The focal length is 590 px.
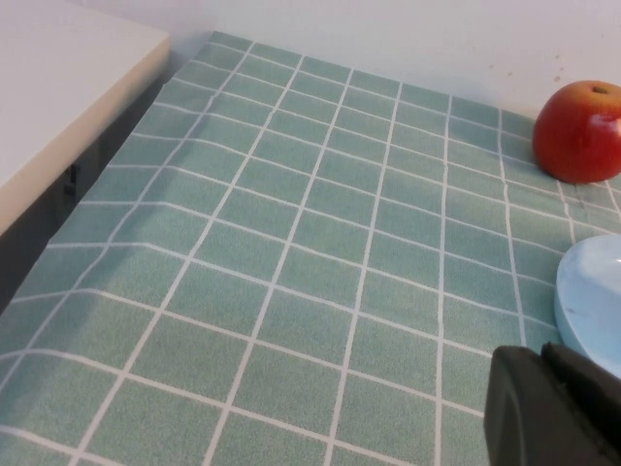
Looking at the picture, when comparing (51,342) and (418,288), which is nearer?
(51,342)

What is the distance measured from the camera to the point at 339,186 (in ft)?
1.393

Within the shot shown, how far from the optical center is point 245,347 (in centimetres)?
29.2

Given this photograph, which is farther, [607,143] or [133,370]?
[607,143]

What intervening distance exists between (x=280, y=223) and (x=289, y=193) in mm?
35

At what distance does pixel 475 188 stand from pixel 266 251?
19.8cm

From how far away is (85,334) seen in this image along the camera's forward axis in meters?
0.278

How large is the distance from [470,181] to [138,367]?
12.05 inches

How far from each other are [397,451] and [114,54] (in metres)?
0.407

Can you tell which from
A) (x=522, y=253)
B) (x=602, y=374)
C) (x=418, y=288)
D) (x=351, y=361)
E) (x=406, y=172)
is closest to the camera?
(x=602, y=374)

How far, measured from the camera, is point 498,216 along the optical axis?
0.441 metres

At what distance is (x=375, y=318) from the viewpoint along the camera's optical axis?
1.076 ft

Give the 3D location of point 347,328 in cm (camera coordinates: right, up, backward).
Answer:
(1.9, -4.8, -31.7)

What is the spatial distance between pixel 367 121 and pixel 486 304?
8.46 inches

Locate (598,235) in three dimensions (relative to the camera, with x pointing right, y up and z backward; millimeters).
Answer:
(216, 3, -450)

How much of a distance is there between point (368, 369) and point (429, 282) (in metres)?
0.088

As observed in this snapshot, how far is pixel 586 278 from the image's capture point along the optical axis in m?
0.394

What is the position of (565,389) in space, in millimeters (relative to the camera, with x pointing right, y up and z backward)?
(40, -24, -95)

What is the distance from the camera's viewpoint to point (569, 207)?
1.551 feet

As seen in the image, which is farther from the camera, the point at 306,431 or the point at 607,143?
the point at 607,143

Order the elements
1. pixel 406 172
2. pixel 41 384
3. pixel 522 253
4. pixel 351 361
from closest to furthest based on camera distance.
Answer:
pixel 41 384 < pixel 351 361 < pixel 522 253 < pixel 406 172

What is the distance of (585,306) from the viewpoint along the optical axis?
37.7 cm

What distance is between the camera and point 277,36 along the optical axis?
58.2cm
